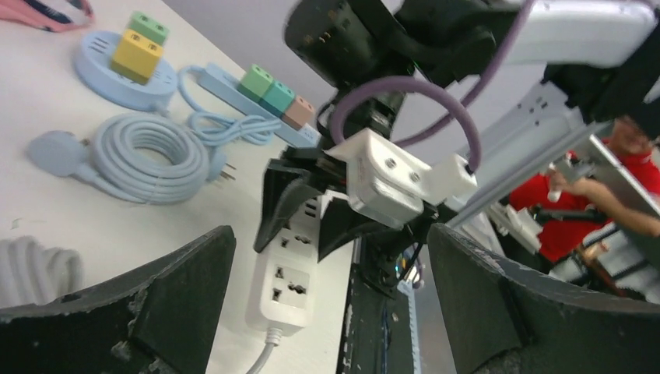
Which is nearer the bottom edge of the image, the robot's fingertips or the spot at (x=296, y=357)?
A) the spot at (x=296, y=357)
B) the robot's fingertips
A
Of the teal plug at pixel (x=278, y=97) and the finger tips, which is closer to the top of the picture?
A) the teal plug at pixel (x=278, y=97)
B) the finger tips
A
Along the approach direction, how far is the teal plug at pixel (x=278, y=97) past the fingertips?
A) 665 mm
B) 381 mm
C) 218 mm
B
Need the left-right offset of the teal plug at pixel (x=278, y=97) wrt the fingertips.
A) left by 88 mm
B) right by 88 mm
A
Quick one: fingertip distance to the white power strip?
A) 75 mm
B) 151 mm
B
